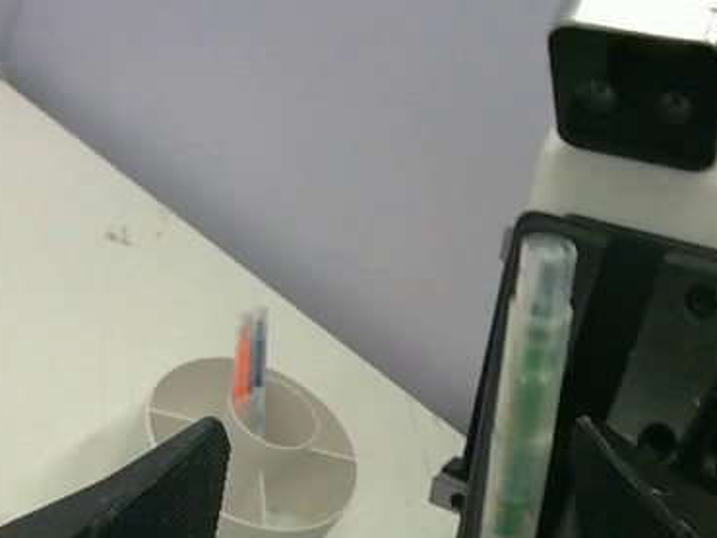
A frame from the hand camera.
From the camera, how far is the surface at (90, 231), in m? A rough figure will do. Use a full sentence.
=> The distance between the lens and the surface at (90, 231) is 0.75 m.
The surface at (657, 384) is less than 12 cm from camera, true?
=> No.
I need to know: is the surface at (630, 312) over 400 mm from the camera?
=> No.
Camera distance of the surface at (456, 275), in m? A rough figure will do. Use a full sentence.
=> Seen from the camera, the surface at (456, 275) lies at a depth of 0.79 m.
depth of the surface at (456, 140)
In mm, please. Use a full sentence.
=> The surface at (456, 140) sits 755 mm from the camera.
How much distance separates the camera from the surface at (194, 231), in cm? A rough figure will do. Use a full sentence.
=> The estimated depth of the surface at (194, 231) from the camera is 85 cm.
